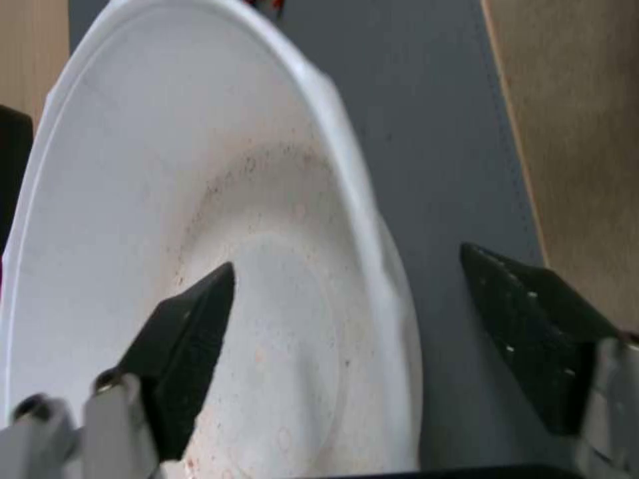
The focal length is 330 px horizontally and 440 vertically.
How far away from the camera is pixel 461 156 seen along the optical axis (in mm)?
163

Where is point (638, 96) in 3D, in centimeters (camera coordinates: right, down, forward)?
(67.1, -22.7, 67.7)

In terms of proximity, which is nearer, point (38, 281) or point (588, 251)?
point (38, 281)

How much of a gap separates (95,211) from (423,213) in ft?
0.636

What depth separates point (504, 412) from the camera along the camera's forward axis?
5.86 inches

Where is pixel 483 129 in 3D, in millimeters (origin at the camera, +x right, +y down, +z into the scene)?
(80, -41, 157)

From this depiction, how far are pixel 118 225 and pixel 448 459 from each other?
0.709 ft

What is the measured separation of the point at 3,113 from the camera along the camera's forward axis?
15.44 inches

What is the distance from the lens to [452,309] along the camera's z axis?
0.163 metres

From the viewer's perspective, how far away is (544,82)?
76.0 centimetres

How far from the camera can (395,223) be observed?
0.594ft

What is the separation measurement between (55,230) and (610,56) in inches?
39.08

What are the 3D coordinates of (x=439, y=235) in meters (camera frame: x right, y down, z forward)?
(0.062, -0.002, 0.168)

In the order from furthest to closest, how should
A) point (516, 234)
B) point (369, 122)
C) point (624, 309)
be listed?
point (624, 309) → point (369, 122) → point (516, 234)

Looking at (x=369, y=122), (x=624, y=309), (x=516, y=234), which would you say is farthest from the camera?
(x=624, y=309)

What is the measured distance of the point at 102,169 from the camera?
0.635 ft

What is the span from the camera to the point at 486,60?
6.18 inches

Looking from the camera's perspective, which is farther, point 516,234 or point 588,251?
point 588,251

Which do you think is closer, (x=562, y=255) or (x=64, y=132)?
(x=64, y=132)

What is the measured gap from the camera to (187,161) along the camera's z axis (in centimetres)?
20.6

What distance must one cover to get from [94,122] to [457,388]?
0.742 ft

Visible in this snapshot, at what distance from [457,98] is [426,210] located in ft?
0.149

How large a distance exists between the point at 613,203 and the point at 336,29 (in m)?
0.780
